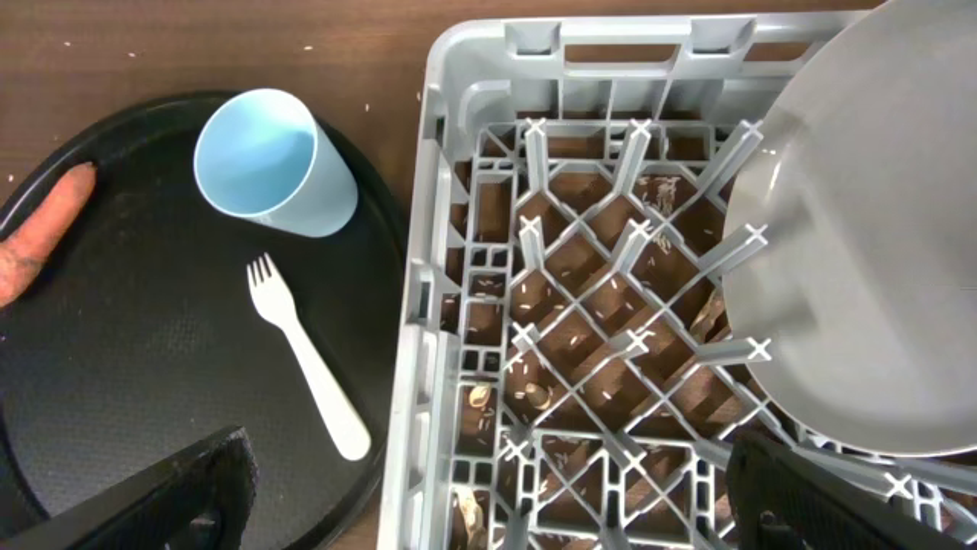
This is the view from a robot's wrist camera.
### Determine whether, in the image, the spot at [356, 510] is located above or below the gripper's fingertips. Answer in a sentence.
The spot at [356, 510] appears below the gripper's fingertips in the image.

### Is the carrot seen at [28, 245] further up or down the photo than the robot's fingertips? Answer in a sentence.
In the photo, the carrot seen at [28, 245] appears further up.

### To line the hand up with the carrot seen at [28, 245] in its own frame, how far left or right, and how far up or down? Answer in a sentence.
It's 342 millimetres to the left and 61 millimetres down.

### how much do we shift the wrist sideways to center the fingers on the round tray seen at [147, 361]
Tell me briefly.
Maybe 246 millimetres to the left.

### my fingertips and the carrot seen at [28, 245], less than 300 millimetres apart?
No.

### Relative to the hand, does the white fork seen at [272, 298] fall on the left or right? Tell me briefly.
Easy: left.

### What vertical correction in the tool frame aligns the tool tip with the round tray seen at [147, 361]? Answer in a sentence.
Move 134 millimetres down.

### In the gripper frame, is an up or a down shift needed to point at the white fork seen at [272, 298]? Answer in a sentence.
Go down.

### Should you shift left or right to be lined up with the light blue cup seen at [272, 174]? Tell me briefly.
Left, that's it.

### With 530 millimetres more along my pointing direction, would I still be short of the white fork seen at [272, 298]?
No.

